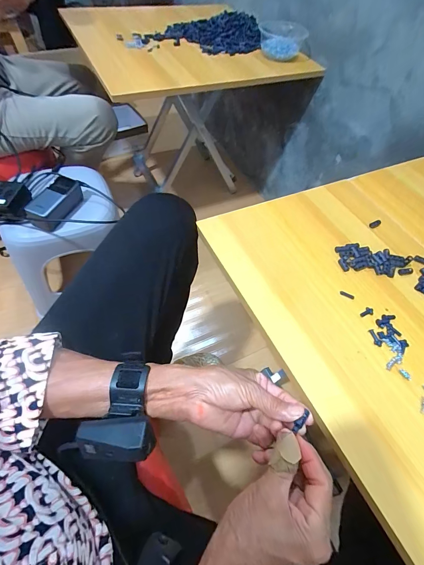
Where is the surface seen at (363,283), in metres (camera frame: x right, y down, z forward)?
(0.200, 0.001, 0.383)

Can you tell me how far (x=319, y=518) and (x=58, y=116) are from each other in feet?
3.04

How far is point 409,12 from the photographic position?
610 mm

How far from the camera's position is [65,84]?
0.95m

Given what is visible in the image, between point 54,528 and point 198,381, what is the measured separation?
0.555ft

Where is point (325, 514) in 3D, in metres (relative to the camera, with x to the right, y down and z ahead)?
(0.089, 0.181, 0.226)

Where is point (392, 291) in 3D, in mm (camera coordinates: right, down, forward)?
(236, 12, 380)

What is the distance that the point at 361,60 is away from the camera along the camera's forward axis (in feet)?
2.38

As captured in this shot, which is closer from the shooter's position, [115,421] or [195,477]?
[115,421]

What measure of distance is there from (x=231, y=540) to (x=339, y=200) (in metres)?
0.46

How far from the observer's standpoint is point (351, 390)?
308 millimetres

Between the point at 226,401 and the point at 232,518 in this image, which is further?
the point at 226,401

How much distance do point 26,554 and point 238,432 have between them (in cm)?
19.6

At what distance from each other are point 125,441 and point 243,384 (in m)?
0.12

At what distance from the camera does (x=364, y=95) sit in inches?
29.72

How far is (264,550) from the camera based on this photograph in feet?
0.71

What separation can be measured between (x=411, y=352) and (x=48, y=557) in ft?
1.30

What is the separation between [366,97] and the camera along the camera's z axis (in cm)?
75.3

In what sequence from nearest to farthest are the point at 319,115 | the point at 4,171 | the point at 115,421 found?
the point at 115,421, the point at 4,171, the point at 319,115

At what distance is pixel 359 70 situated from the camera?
2.419 feet

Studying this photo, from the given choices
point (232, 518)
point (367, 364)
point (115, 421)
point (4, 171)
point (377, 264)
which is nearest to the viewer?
point (232, 518)

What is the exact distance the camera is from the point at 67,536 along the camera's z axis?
25.1 cm

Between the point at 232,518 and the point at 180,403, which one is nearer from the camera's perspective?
the point at 232,518
